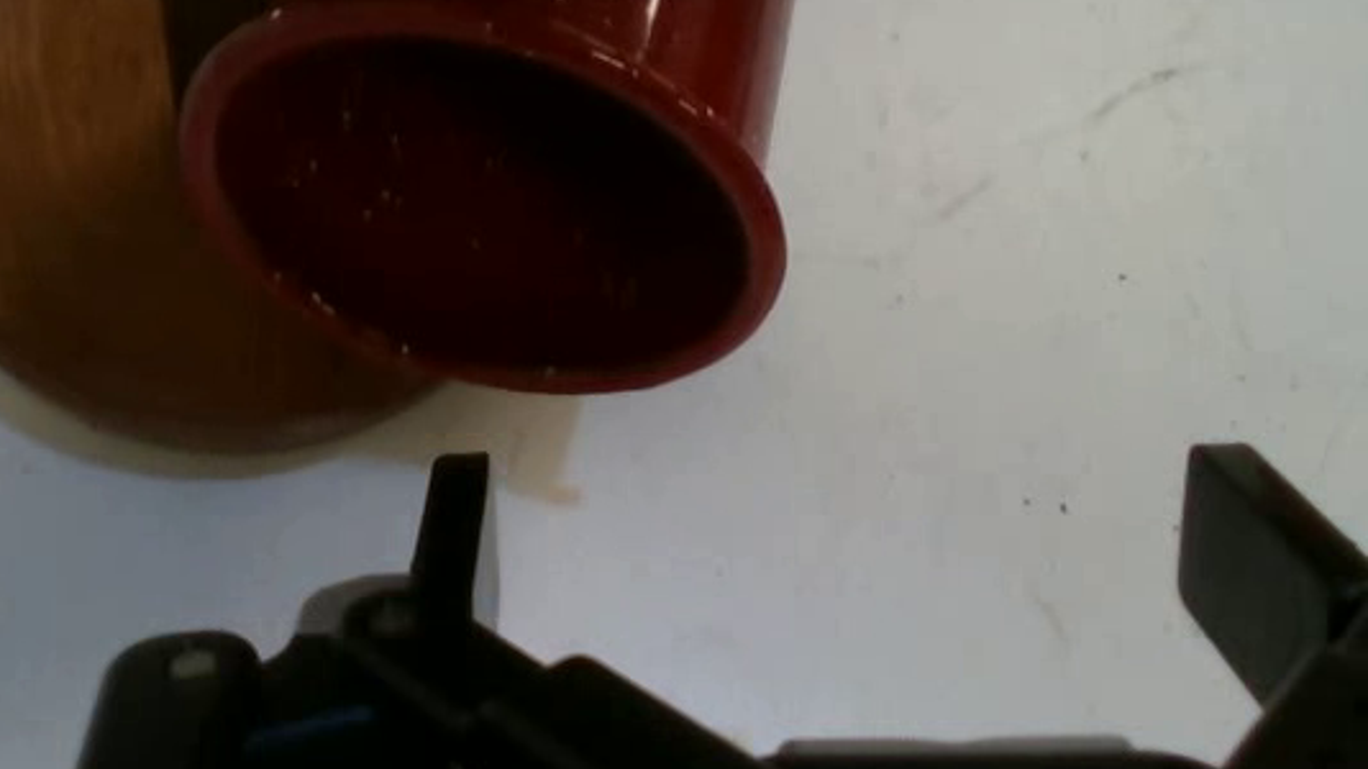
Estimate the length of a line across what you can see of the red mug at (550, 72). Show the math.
Physical size ≈ 7.9 cm
Endpoints: (268, 17), (771, 116)
Apparent size = √((771 − 268)² + (116 − 17)²) = 513 px
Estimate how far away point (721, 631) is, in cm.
31.0
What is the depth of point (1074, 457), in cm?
33.7
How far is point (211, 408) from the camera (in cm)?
30.4
